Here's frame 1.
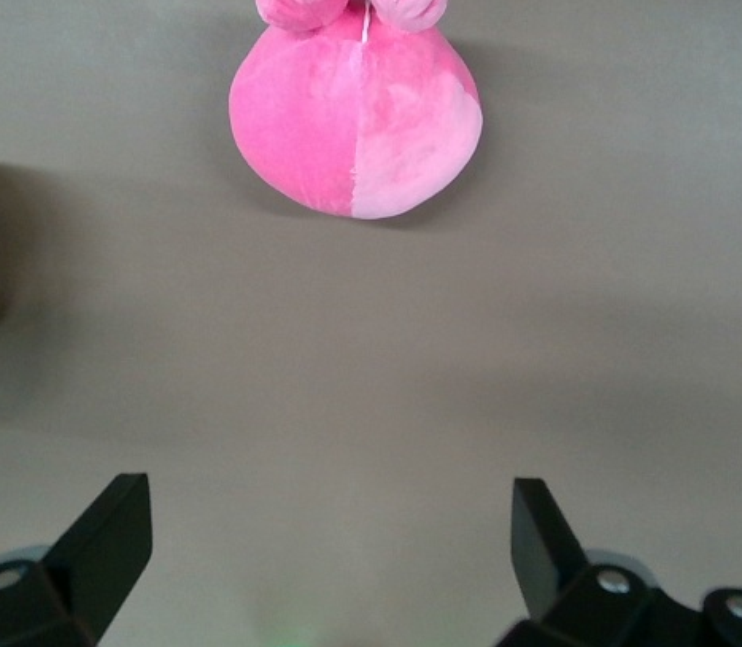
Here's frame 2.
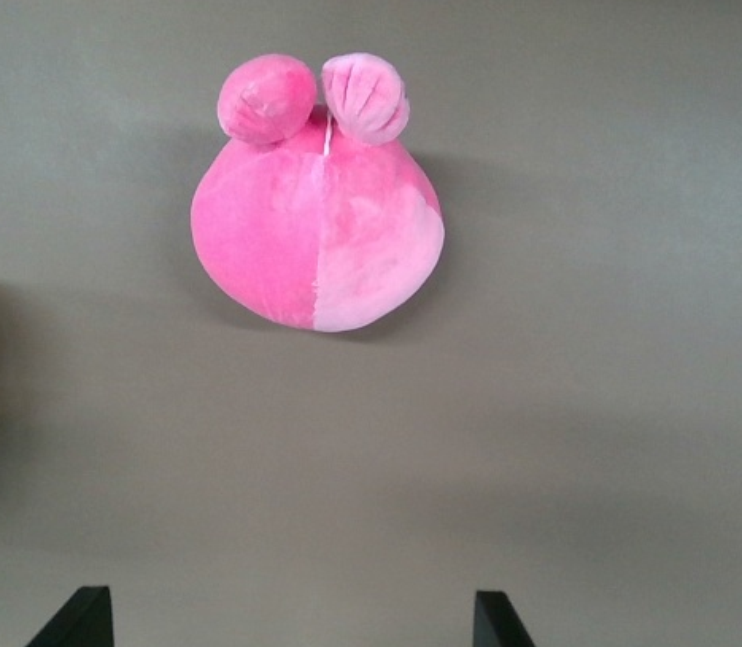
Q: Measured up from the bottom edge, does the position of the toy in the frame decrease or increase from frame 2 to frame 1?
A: Increase
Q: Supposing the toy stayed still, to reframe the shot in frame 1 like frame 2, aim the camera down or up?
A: Up
